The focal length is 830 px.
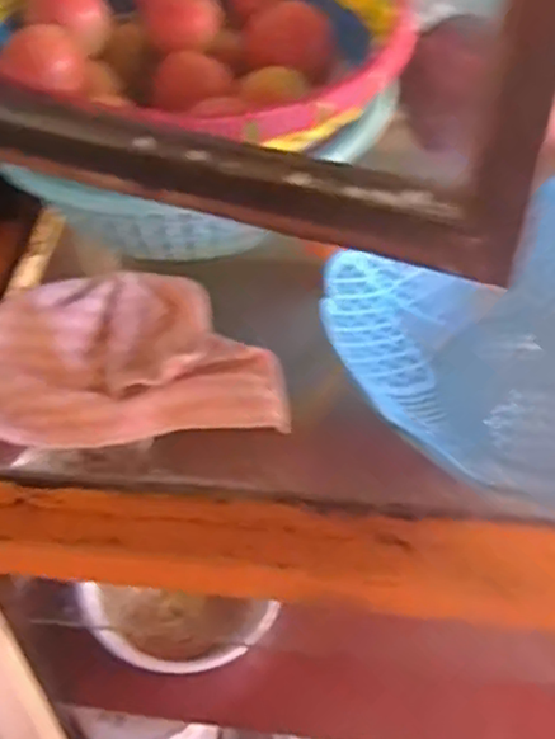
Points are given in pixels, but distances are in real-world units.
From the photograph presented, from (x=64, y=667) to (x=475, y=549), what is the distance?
0.58 m

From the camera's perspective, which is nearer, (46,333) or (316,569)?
(316,569)

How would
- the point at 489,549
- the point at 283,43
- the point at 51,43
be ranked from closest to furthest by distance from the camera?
the point at 489,549
the point at 51,43
the point at 283,43

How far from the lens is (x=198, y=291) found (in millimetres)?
599

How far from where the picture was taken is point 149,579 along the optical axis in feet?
1.62

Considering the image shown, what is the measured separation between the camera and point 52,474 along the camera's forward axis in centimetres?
52.7

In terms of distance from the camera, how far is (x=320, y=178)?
1.364 ft

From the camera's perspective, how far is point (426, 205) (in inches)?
15.84

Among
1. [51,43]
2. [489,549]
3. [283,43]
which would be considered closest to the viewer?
[489,549]

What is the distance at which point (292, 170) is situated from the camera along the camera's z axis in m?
0.42

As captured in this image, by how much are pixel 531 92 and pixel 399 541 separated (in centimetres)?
26.9

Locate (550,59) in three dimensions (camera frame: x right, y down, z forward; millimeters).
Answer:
(107, -122, 328)

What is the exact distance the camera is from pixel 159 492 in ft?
1.67

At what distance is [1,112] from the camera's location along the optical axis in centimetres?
44.4

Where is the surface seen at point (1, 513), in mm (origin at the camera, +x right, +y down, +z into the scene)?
(-167, 86, 500)

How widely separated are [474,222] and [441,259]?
0.03m

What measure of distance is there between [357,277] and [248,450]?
18.0 cm

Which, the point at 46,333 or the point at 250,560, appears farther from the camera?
the point at 46,333

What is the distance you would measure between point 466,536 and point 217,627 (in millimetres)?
499

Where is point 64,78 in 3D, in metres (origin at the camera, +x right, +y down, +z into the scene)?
(-0.153, -0.210, 0.574)

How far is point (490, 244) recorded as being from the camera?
395 mm

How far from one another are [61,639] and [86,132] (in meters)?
0.64

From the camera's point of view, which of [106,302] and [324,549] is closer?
[324,549]
